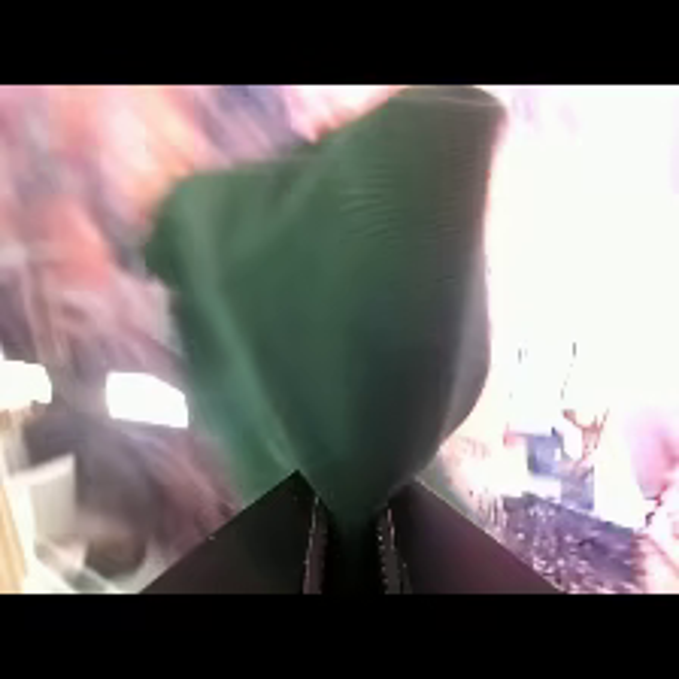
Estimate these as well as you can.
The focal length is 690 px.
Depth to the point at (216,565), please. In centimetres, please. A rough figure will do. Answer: 11cm.
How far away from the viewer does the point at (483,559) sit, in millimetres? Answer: 111mm.
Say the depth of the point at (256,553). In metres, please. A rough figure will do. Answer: 0.11m.
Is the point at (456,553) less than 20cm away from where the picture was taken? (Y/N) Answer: Y.
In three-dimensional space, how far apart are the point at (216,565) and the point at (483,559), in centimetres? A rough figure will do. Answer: 4cm.
